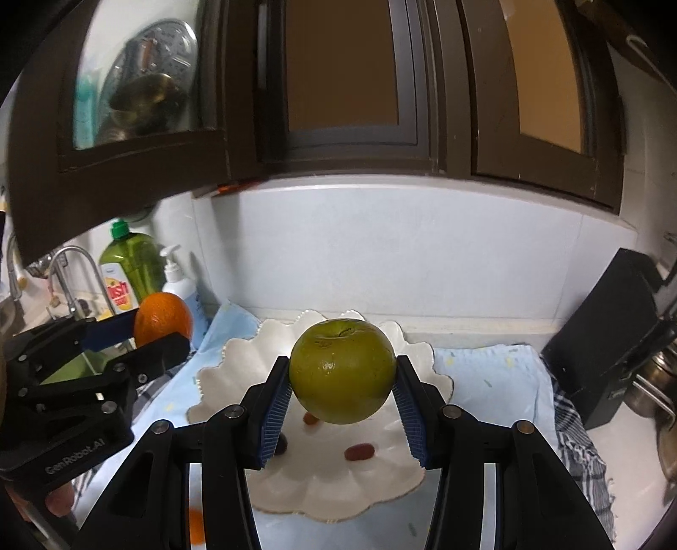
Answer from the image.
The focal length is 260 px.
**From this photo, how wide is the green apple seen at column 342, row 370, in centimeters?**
Roughly 4.4 centimeters.

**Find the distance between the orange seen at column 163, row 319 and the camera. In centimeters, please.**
It's roughly 12.3 centimeters from the lens.

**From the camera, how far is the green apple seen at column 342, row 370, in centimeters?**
Depth: 9.4 centimeters.

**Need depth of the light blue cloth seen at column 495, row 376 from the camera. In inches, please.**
The camera is 12.2 inches from the light blue cloth seen at column 495, row 376.

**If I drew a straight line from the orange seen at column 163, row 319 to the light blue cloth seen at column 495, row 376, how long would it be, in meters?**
That's roughly 0.384 meters.

